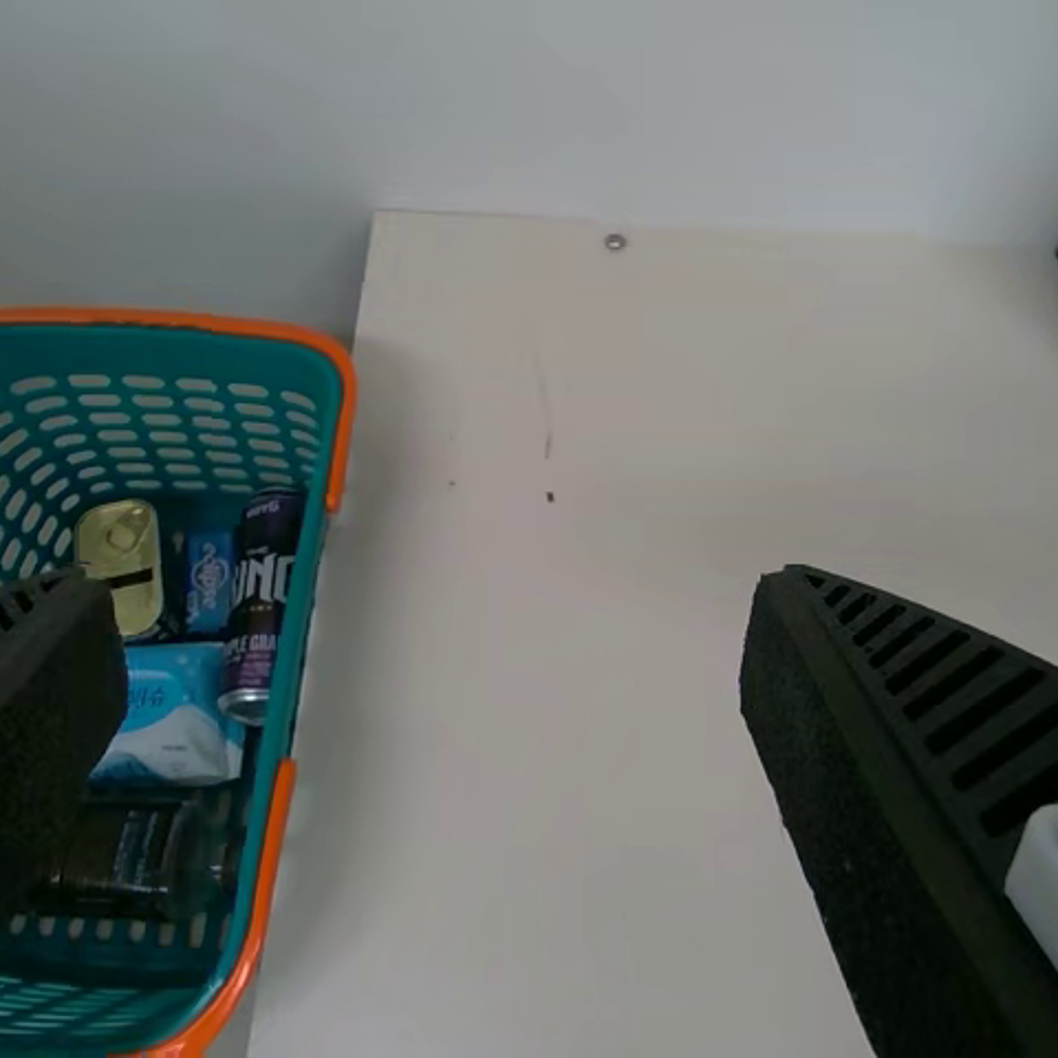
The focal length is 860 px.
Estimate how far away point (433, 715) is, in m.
0.445
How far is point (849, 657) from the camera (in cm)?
9.4
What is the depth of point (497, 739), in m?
0.440
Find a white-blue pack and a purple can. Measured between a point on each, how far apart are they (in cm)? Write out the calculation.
White-blue pack: pixel (177, 739), depth: about 52.9 cm
Purple can: pixel (265, 538), depth: about 57.7 cm
Gap across the image: about 13.0 cm
Depth gap = 57.7 - 52.9 = 4.8 cm
Total distance = sqrt(gap across the image^2 + depth gap^2) = sqrt(13.0^2 + 4.8^2) = 13.9 cm
